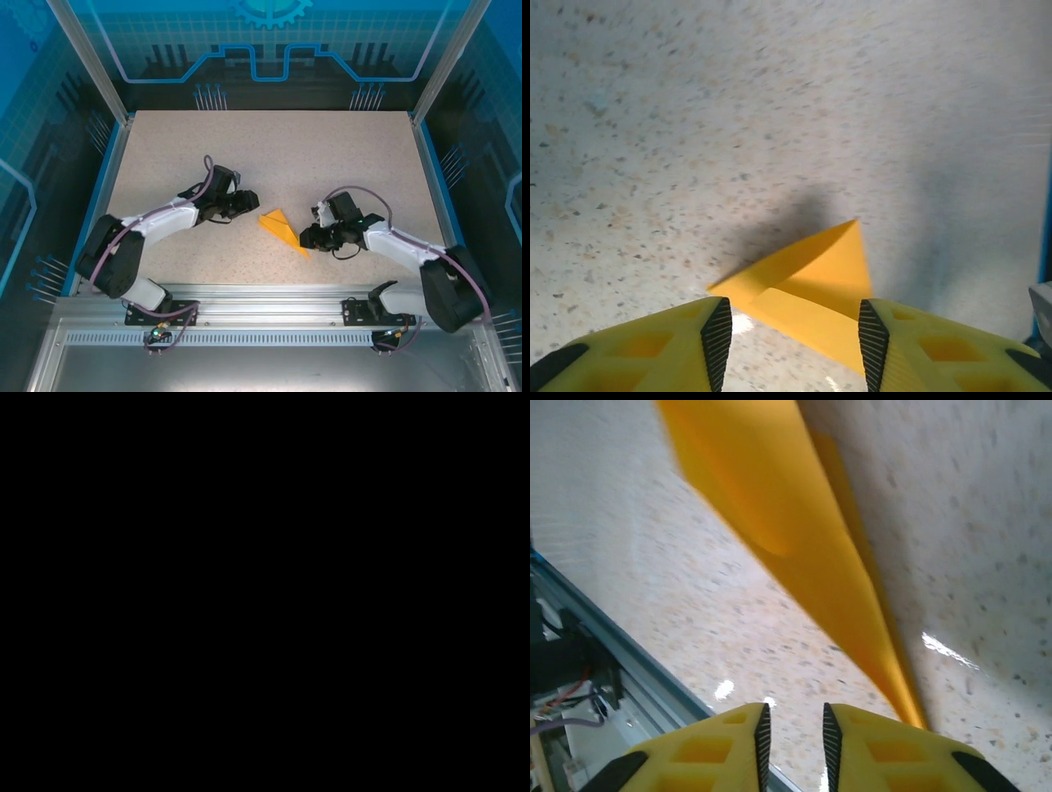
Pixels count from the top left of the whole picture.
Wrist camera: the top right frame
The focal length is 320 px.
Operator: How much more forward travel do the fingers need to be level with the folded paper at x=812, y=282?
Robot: 0.056m or so.
